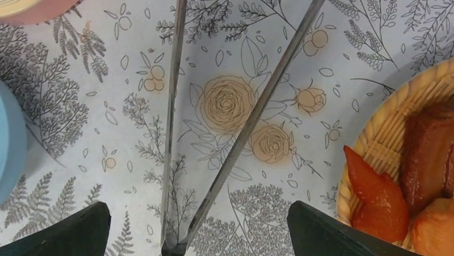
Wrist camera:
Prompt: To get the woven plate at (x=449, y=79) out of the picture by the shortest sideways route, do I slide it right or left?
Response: right

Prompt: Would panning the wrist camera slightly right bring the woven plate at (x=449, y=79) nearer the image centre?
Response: yes

